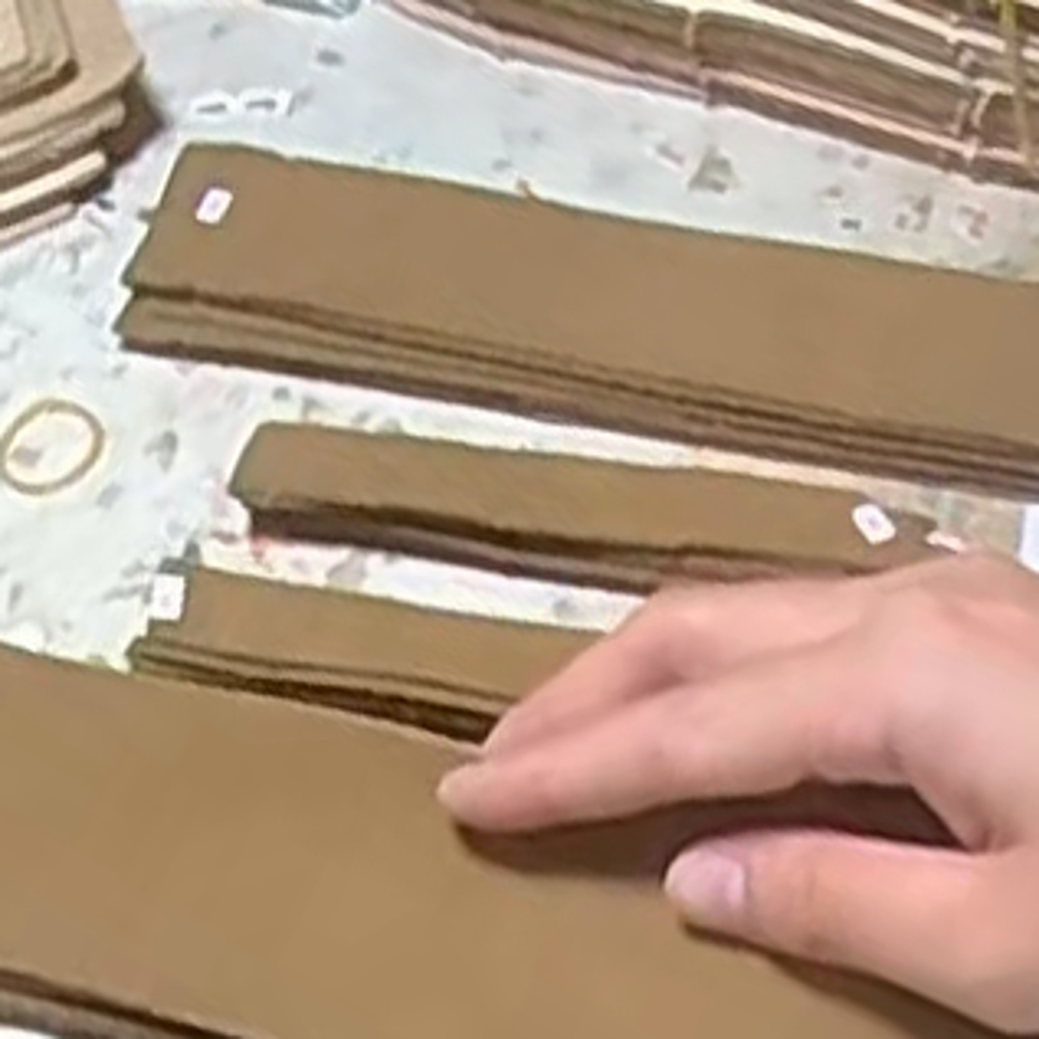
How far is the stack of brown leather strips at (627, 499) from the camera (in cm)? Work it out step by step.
Opposite edges: (232, 472), (932, 553)
True span ~ 12.9 cm
Apparent span = sqrt((932 - 232)**2 + (553 - 472)**2) = 705 px
Focal length ~ 2200 px
Distance = focal length * true span / apparent span = 2200 * 12.9 / 705 = 40.3 cm
